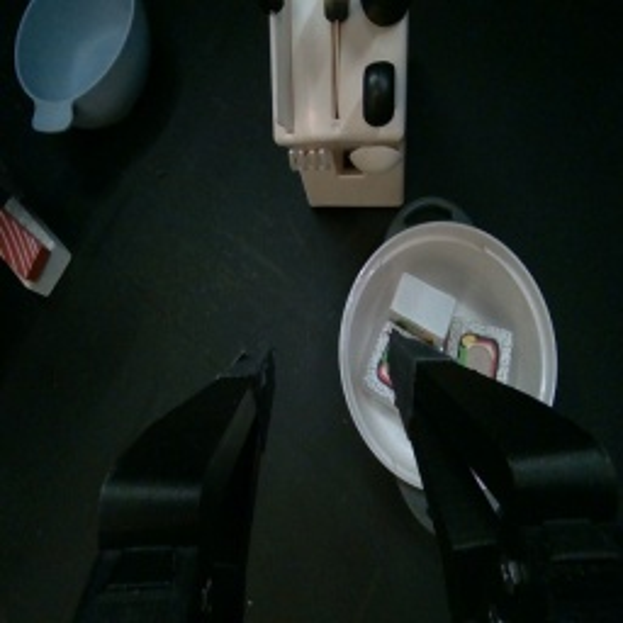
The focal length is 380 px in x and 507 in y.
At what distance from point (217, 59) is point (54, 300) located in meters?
0.260

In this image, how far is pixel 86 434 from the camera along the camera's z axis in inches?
14.18

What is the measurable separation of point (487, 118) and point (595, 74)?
98 mm

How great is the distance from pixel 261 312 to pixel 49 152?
0.304m

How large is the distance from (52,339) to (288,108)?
12.25 inches

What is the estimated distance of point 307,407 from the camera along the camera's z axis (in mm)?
323

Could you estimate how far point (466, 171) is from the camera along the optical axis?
34.2 cm

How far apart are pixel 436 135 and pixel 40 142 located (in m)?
0.443

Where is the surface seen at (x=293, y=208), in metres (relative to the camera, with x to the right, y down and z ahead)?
(-0.019, -0.073, 0.366)

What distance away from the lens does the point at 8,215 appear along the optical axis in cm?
36.4

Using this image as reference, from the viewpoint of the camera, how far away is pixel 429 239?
28.2 cm

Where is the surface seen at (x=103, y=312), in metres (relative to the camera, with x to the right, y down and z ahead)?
(-0.212, 0.002, 0.383)

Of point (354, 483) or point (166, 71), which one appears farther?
point (166, 71)

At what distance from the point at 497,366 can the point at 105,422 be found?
0.345 meters

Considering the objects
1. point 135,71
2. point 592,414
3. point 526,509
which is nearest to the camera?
point 526,509

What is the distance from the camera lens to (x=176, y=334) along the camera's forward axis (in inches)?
14.37

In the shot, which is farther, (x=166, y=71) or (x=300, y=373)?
(x=166, y=71)

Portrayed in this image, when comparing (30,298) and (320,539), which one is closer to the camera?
(320,539)

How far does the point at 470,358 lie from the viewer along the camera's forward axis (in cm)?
28.8

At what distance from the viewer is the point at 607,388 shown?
290 mm

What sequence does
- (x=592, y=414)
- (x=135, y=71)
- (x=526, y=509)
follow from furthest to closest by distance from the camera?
(x=135, y=71)
(x=592, y=414)
(x=526, y=509)

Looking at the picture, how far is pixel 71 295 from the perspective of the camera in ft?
1.292

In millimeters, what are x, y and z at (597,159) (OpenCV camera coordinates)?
(245, -97, 326)
